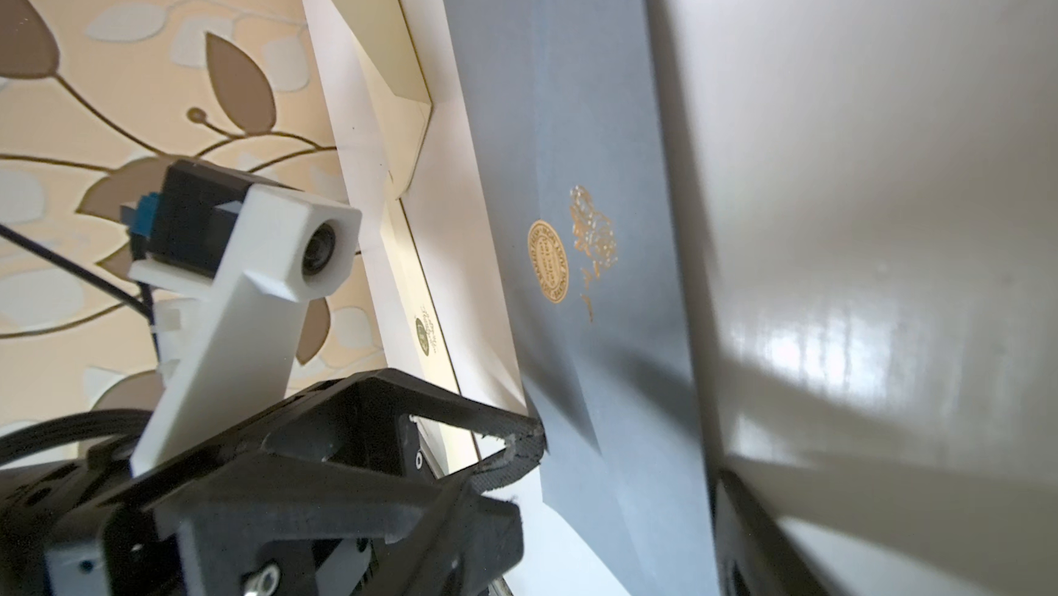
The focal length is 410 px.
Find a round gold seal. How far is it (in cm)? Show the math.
Pixel: (548, 254)
Edges: (536, 221), (562, 299)
Span in the image = √((562 - 536)² + (299 - 221)²) = 82 px
Actual span ≈ 2.6 cm
Distance from the camera = focal length × actual span / span in the image = 410 × 2.6 / 82 = 13.0 cm
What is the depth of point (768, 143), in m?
0.070
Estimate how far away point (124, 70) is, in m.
0.458
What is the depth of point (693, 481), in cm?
10.4
